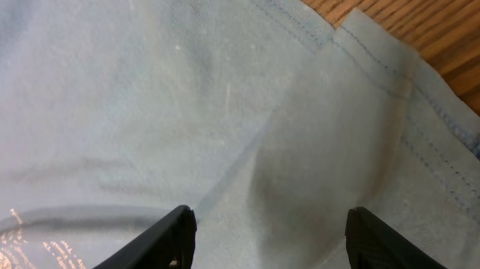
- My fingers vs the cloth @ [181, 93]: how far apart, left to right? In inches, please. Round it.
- left: 2 inches
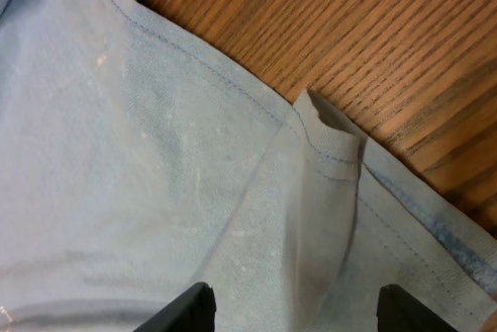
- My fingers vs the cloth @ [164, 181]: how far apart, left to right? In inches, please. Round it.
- left: 3 inches
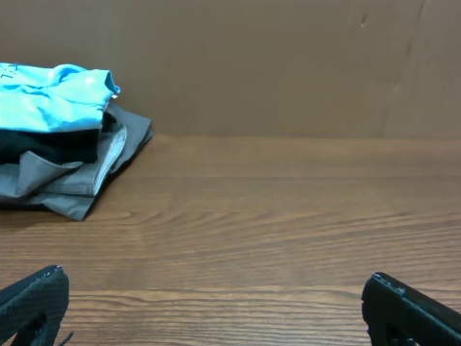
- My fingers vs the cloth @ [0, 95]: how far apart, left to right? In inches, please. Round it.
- left: 10 inches
